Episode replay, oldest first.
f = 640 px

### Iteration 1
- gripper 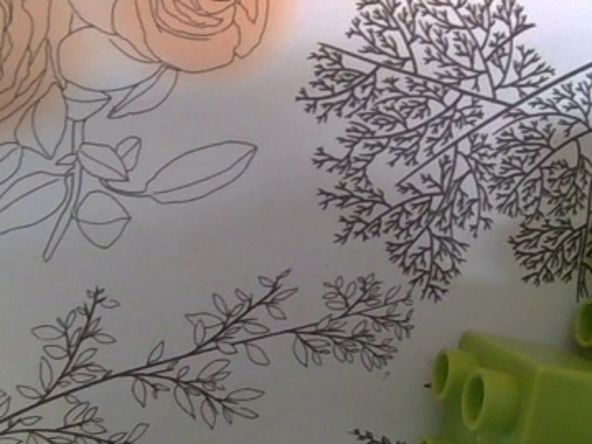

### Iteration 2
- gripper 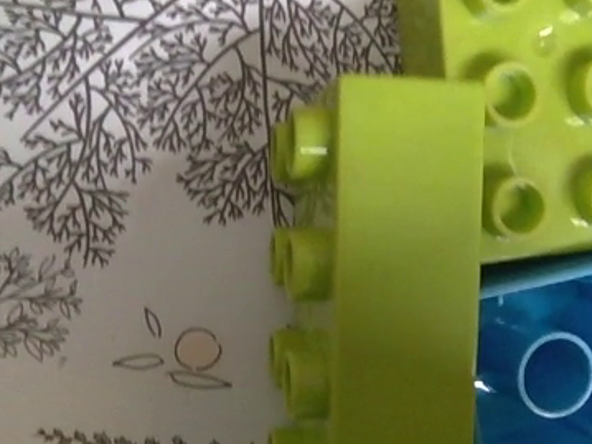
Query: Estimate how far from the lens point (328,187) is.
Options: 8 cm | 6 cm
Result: 8 cm
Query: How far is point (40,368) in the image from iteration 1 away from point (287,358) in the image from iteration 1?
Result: 4 cm.
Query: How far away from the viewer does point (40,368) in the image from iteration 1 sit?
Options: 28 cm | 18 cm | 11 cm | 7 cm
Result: 11 cm
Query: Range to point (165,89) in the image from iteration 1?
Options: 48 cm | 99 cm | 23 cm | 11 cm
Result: 11 cm
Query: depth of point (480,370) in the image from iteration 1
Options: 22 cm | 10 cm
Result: 10 cm
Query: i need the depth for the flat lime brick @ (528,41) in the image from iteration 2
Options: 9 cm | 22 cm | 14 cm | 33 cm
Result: 9 cm
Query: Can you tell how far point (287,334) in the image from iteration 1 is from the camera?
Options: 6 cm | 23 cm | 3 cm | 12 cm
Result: 12 cm
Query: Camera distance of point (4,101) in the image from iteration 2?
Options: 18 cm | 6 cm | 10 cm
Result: 10 cm
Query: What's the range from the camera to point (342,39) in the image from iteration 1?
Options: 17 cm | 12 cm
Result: 12 cm
